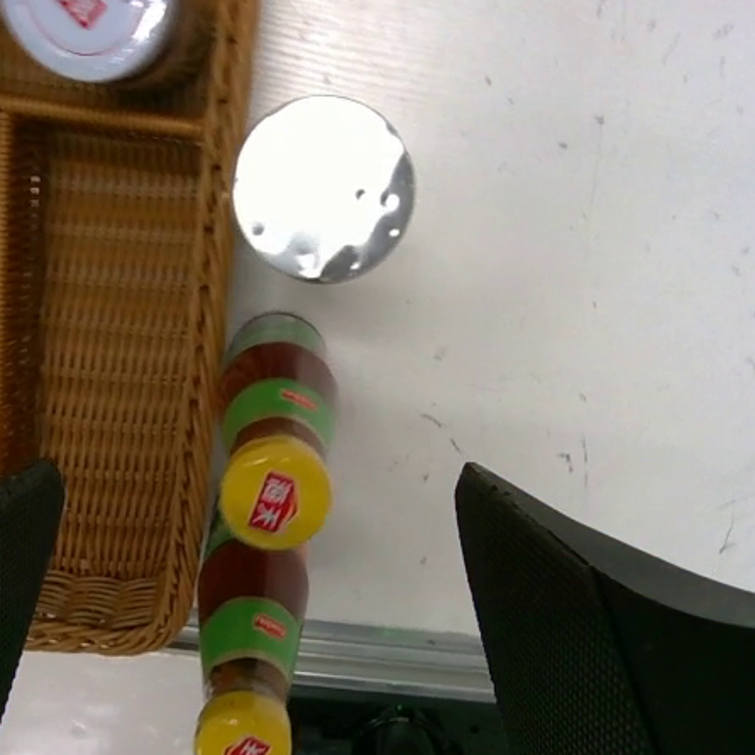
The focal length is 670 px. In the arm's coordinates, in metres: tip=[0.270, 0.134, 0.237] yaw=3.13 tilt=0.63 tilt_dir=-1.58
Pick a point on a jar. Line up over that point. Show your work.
Jar: at (278, 386)
Where the gripper would land: (267, 389)
Gap right in the image ~ 0.003 m
Gap up in the image ~ 0.000 m
Image right, in the arm's axes = (cos(yaw), sin(yaw)) = (cos(3.13), sin(3.13)) = (-1.000, 0.012)
Image up, in the arm's axes = (-sin(yaw), cos(yaw)) = (-0.012, -1.000)
Move = gap right * image right + gap up * image up = 0.003 * (-1.000, 0.012) + 0.000 * (-0.012, -1.000) = (-0.003, 0.000) m
Target = tip + move = (0.270, 0.134) + (-0.003, 0.000) = (0.267, 0.134) m
Length of the move = sqrt((-0.003)**2 + 0.000**2) = 0.003 m
Lined up already (within 0.02 m)? 0.003 < 0.02, so yes
